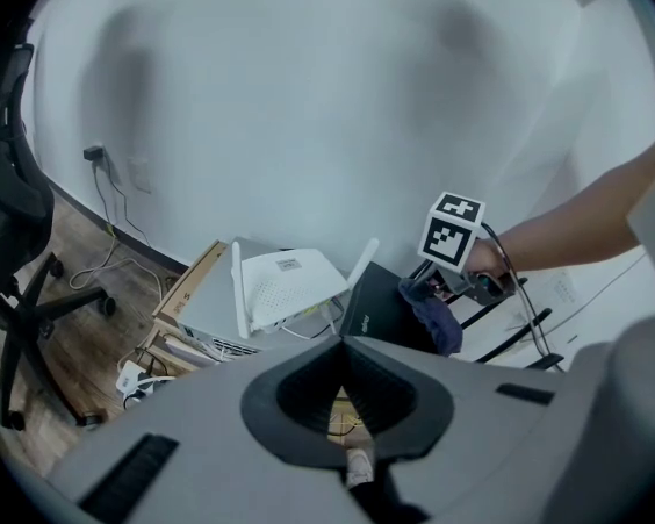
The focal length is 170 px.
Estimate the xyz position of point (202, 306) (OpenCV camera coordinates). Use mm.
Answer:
(-182, 66, 227)

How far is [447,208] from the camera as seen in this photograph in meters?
0.186

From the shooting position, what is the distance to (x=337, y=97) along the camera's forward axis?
223mm

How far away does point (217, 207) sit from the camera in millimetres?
391

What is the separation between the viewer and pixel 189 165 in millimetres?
319

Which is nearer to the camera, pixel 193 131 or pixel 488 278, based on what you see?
pixel 488 278

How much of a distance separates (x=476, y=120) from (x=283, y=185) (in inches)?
16.00

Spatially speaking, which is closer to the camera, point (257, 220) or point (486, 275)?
point (486, 275)

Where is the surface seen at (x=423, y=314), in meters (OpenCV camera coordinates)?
(0.174, 0.099, 0.289)

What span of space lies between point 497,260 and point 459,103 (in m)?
0.279

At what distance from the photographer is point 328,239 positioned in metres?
0.422

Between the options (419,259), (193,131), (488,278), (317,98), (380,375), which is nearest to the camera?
(380,375)

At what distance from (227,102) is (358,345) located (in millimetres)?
429

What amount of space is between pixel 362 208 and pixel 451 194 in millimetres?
189

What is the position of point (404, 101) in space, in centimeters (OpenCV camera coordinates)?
(12.6, -27.0, 21.0)

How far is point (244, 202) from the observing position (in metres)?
0.379

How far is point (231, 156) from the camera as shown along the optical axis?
1.008 feet

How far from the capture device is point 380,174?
307mm

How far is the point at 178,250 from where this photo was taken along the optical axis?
0.491 meters

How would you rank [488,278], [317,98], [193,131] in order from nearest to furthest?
[488,278], [317,98], [193,131]

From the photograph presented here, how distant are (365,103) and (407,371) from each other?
1.157ft

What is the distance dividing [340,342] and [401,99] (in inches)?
14.06
